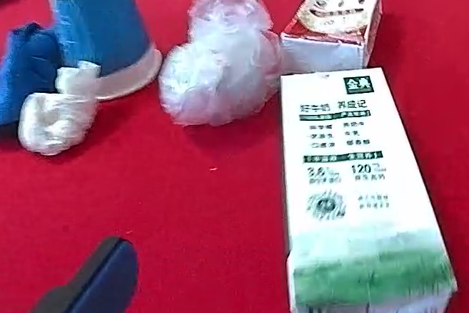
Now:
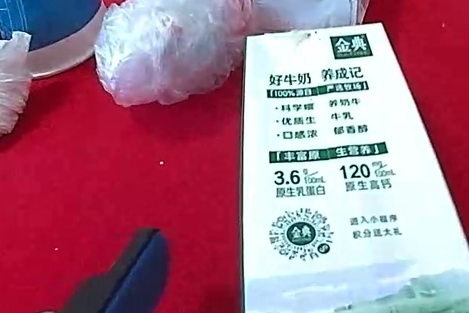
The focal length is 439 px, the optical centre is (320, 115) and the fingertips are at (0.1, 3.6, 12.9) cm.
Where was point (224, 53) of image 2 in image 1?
[261, 87]
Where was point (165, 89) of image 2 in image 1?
[216, 113]
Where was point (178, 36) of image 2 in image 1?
[229, 73]
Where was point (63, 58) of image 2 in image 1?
[124, 84]
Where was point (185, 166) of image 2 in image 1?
[233, 171]
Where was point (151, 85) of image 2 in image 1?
[207, 110]
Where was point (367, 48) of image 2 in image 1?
[370, 86]
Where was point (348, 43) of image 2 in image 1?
[356, 83]
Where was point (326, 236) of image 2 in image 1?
[342, 207]
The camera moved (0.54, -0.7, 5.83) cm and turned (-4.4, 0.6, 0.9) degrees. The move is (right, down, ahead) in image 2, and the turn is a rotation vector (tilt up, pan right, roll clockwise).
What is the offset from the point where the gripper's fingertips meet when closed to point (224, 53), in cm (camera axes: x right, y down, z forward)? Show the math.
Match in image 1: (261, 87)
Lens distortion: too large to triangulate
Estimated depth ~ 18.3 cm
Right of the camera = (x - centre x) * depth / focal length = (224 - 320) * 18.3 / 439 = -4.0 cm
Down from the camera = (y - centre y) * depth / focal length = (53 - 115) * 18.3 / 439 = -2.6 cm
From the fingertips = (right, down, depth) - fingertips = (-4.0, -2.6, 18.3) - (0.1, 3.6, 12.9) = (-4.1, -6.2, 5.4) cm
If I closed now, would that point be between the fingertips? no
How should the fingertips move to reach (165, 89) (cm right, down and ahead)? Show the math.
Match in image 1: (216, 113)
Lens distortion: too large to triangulate
Estimated depth ~ 17.1 cm
Right of the camera ~ -6.3 cm
Down from the camera ~ -1.0 cm
From the fingertips = (right, down, depth) - fingertips = (-6.3, -1.0, 17.1) - (0.1, 3.6, 12.9) = (-6.4, -4.6, 4.2) cm
If I closed now, would that point be between the fingertips? no
